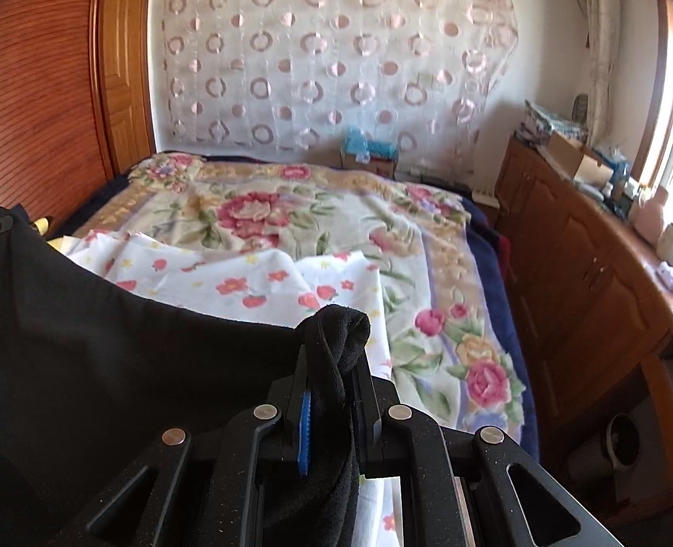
How far is pixel (162, 508) from where the picture was taken, in centimetres? -> 3.9
Depth of pixel (523, 313) from the viewer, in centimetres? -> 124.6
What depth would a depth sensor at the camera report for pixel (472, 213), in centimetres? -> 106.1
From the camera, how far is pixel (385, 68), in centimetres? -> 136.7
Distance of pixel (401, 200) from the lens, in centimetres? -> 107.9
